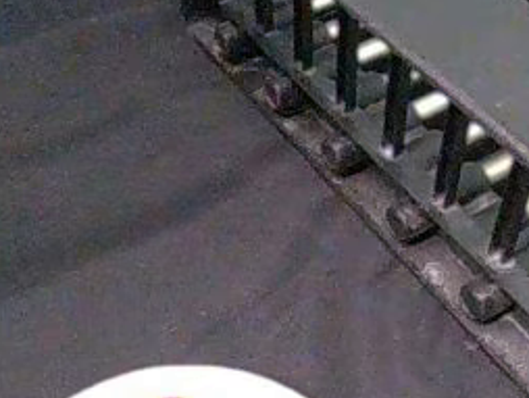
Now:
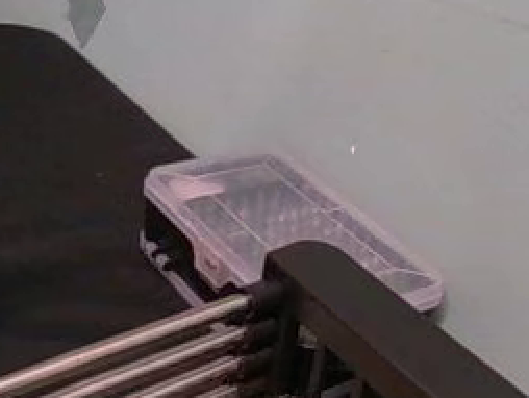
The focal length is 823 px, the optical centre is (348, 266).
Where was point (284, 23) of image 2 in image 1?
out of view
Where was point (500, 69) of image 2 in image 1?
out of view
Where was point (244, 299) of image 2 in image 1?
out of view
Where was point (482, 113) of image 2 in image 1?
out of view
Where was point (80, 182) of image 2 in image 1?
out of view
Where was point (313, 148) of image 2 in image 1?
out of view
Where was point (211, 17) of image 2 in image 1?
out of view
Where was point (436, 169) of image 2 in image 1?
out of view
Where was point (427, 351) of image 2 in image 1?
out of view
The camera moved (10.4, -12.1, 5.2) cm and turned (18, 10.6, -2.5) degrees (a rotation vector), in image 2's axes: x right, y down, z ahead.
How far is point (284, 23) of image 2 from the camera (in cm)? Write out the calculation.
In image 1: out of view, so can't triangulate
Depth ≈ 47.2 cm
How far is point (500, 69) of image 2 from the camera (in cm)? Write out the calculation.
In image 1: out of view, so can't triangulate
Depth ≈ 35.6 cm
